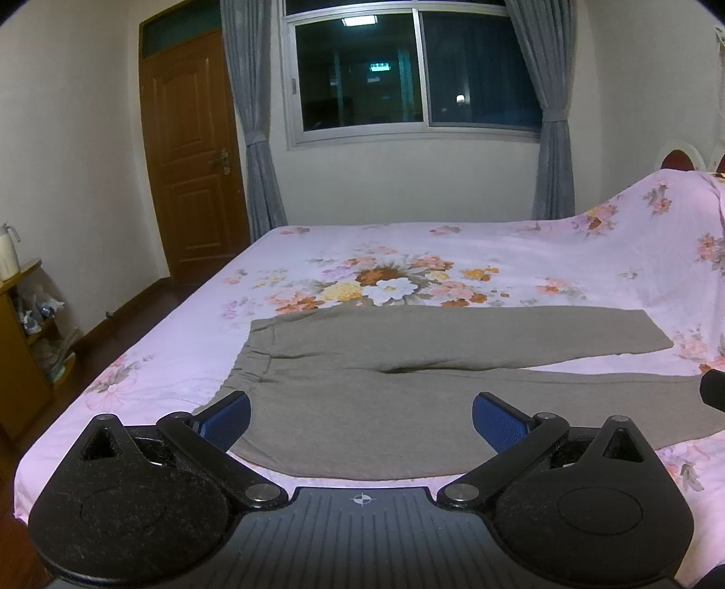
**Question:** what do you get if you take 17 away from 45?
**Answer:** 45 minus 17 is 28.

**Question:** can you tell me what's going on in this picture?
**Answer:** a black gripper with two blue-tipped fingers faces a pair of grey trousers laid out on a bed with a floral sheet, with a door and a curtained window behind.

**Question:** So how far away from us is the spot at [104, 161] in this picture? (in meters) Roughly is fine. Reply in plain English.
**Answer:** I'd say 1.7 m.

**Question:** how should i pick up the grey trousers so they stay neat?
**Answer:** grip the waistband and lift slowly

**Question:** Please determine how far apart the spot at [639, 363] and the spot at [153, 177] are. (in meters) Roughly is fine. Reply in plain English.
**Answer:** About 3.0 m apart.

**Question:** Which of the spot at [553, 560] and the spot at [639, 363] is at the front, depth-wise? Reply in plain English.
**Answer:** That would be the spot at [553, 560].

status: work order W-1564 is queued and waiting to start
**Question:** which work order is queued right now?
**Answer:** the queued work order is W-1564.

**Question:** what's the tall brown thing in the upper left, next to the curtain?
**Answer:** a wooden door

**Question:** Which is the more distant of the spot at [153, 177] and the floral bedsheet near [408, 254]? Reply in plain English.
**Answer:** The spot at [153, 177], I'd say.

